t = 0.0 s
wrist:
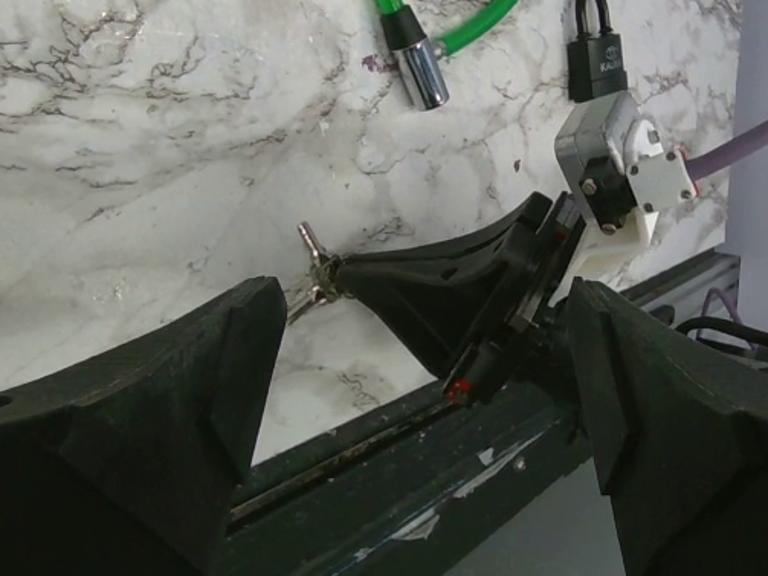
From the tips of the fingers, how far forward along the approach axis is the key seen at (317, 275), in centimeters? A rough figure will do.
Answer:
10
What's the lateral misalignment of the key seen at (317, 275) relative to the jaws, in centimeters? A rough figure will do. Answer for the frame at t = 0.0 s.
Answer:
left by 7
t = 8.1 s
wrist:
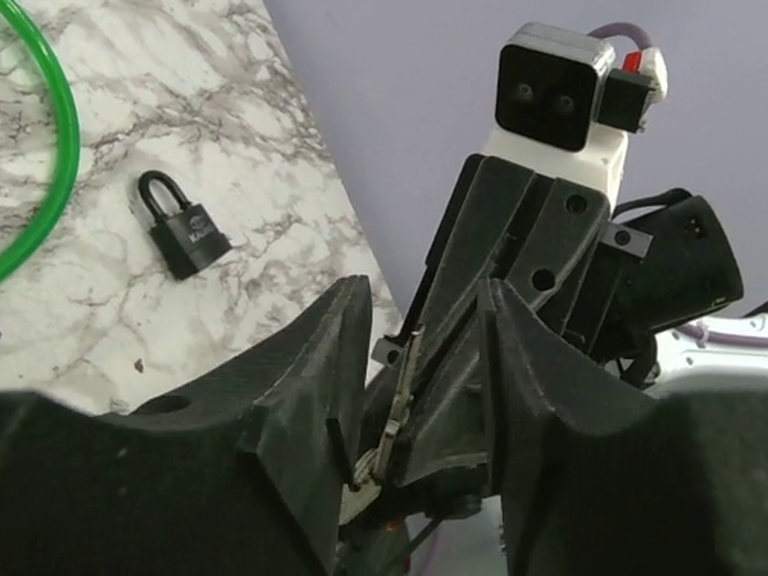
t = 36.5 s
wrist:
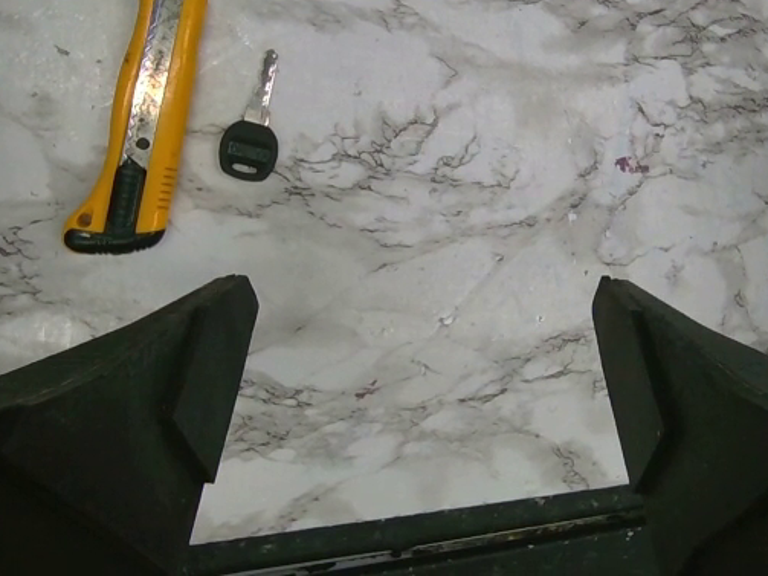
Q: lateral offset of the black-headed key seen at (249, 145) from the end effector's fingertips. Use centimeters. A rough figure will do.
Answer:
left by 9
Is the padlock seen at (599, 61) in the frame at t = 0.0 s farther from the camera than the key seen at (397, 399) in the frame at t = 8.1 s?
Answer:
yes
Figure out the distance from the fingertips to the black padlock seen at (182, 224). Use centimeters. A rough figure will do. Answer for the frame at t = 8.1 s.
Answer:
38
